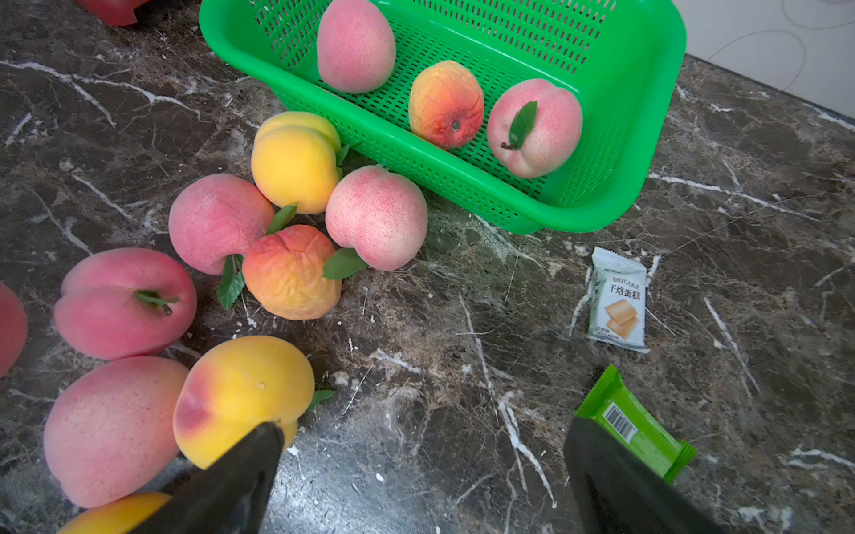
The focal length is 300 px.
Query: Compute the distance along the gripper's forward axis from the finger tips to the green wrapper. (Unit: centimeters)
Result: About 9.6 centimeters
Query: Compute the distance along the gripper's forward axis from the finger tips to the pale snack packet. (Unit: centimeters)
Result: About 16.9 centimeters
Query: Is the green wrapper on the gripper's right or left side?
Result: Right
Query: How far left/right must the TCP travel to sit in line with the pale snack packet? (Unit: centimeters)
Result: Right 17.2 centimeters
